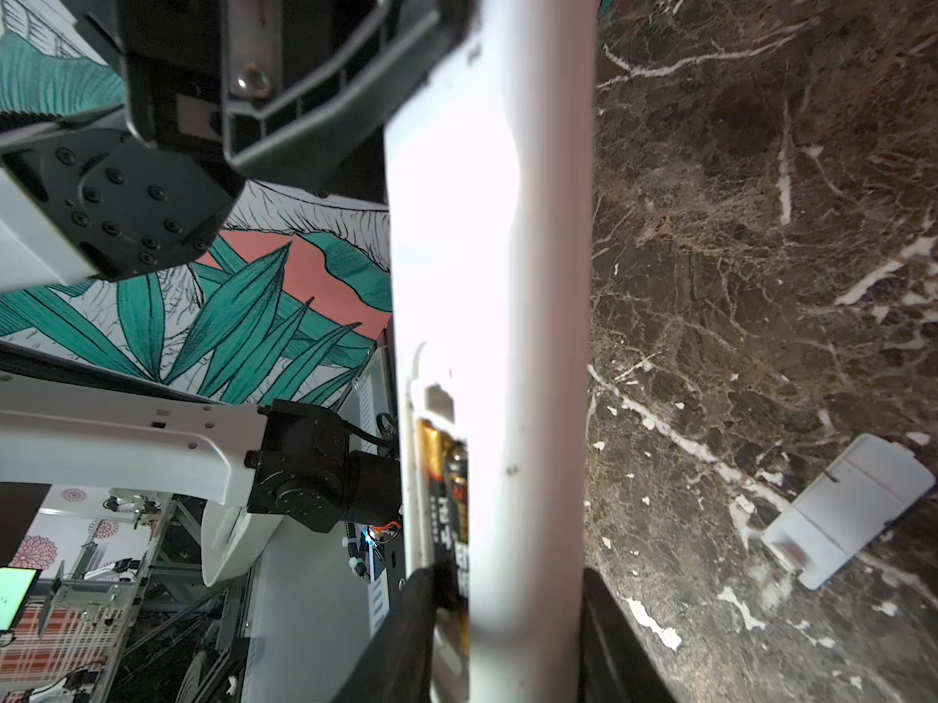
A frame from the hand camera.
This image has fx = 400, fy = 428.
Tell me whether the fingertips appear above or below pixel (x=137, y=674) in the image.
above
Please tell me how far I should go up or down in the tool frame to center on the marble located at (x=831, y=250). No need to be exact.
up by 0.05 meters
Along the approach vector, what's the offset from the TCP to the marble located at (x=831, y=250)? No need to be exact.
~0.13 meters
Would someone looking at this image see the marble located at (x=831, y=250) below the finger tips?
no
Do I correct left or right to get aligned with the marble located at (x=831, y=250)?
right
